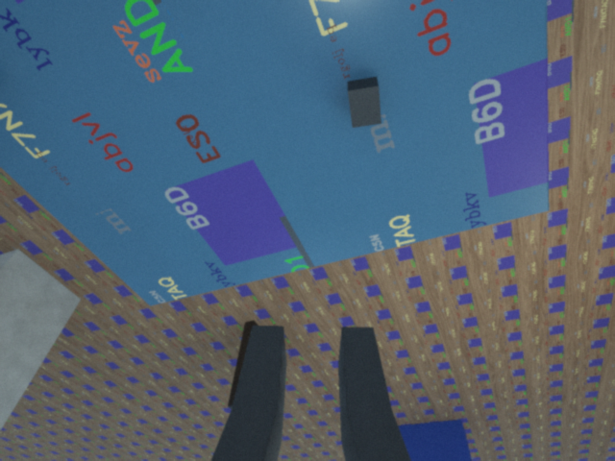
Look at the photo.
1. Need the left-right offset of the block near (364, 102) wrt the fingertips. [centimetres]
The left-right offset of the block near (364, 102) with respect to the end effector is 4 cm right.
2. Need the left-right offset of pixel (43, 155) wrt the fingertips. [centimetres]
The left-right offset of pixel (43, 155) with respect to the end effector is 29 cm left.
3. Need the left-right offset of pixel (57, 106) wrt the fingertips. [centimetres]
The left-right offset of pixel (57, 106) with respect to the end effector is 25 cm left.
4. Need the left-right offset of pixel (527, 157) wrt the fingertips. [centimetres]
The left-right offset of pixel (527, 157) with respect to the end effector is 21 cm right.
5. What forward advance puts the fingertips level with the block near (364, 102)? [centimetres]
Measured along the approach axis, the fingertips are short of the block near (364, 102) by 26 cm.
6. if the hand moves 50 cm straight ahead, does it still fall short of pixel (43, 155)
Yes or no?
No
